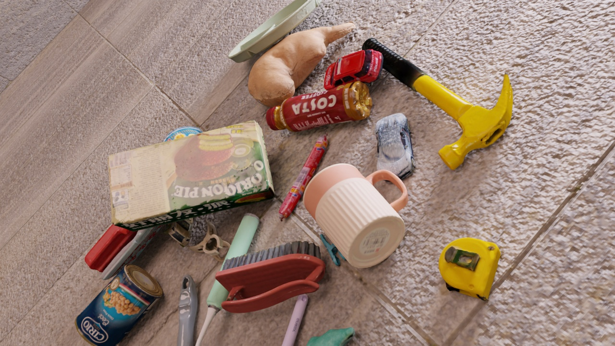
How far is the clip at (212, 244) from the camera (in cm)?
68.2
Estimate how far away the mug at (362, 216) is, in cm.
53.3
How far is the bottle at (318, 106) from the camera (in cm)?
69.9
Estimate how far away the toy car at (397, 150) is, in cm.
59.0
